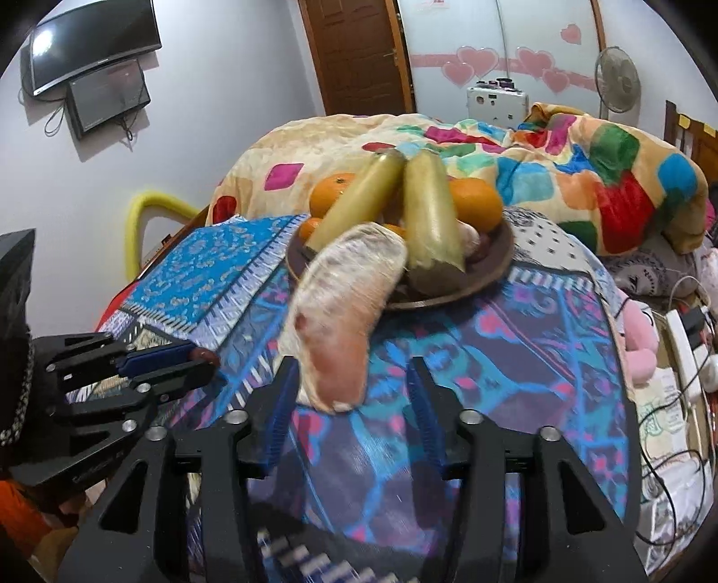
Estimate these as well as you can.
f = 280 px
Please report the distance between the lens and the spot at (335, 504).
4.0 in

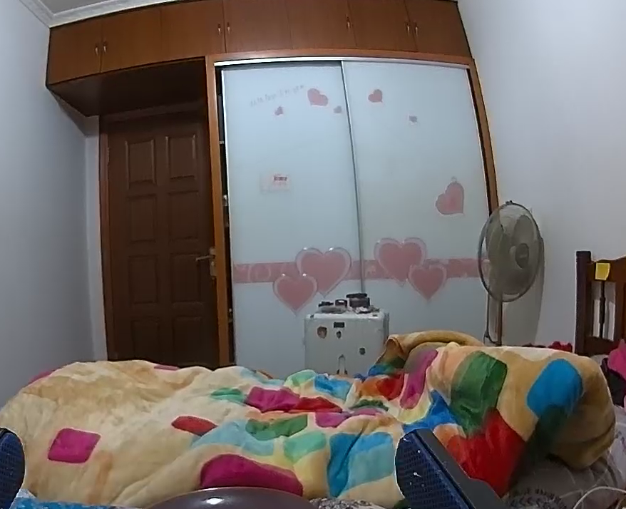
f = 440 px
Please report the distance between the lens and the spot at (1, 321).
66.2 in

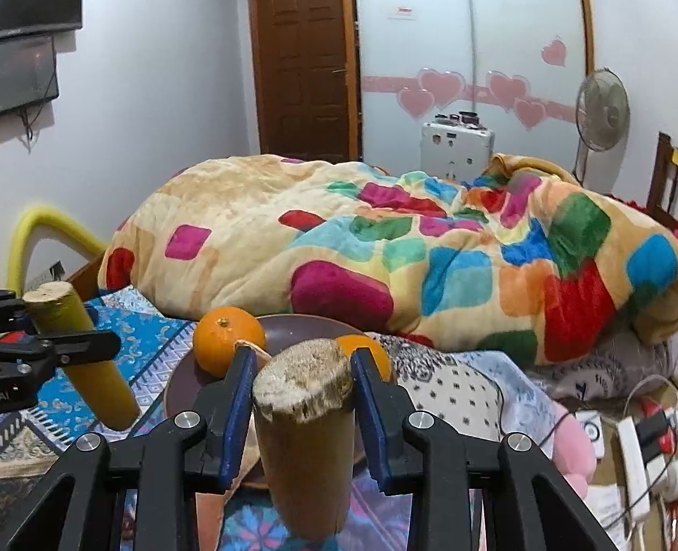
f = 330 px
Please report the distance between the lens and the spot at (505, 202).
32.5 in

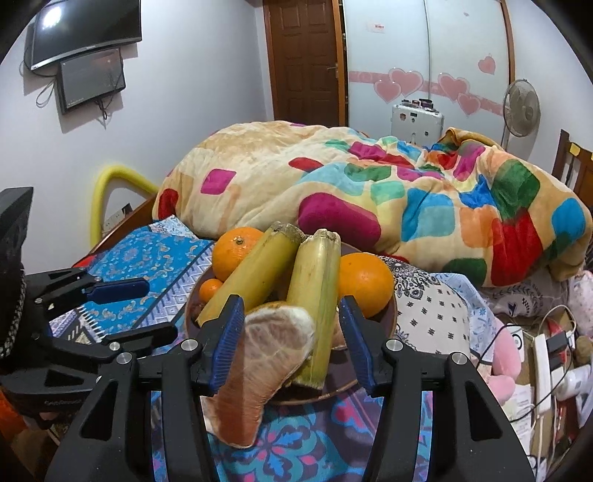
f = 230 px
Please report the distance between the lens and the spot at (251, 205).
19.3 in

